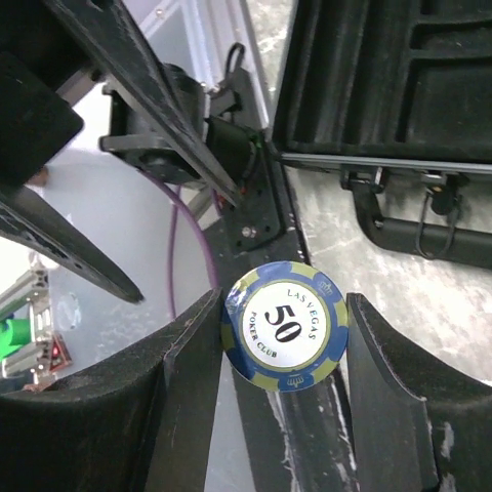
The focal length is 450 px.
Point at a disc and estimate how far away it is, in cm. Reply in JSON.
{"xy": [284, 313], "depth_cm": 13.7}
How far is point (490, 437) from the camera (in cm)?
4.2
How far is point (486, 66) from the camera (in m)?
0.326
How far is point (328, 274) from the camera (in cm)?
40.2
